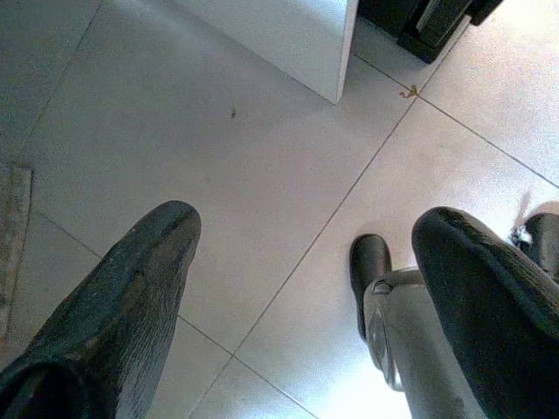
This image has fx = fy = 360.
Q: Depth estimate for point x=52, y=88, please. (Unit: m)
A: 0.70 metres
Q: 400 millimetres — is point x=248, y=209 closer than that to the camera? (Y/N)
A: N
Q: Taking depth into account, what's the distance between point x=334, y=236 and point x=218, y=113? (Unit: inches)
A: 12 inches
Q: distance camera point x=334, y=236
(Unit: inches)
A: 25 inches
